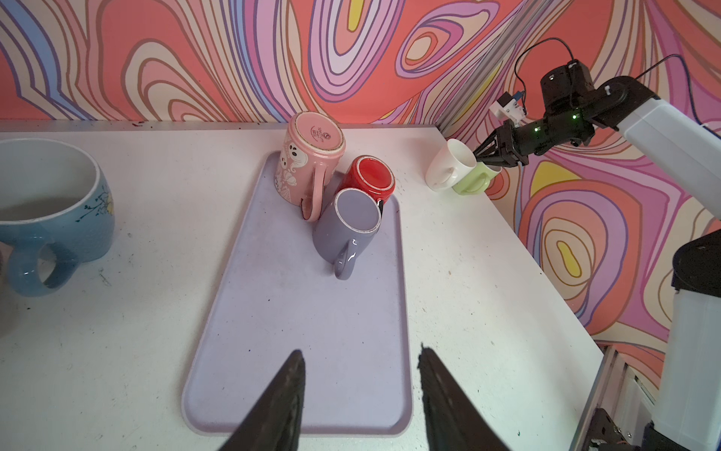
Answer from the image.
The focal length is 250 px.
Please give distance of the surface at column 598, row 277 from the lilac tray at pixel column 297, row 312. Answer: About 73.2 cm
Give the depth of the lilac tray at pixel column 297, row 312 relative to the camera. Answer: About 33.8 cm
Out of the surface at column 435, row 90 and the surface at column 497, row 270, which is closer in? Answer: The surface at column 497, row 270
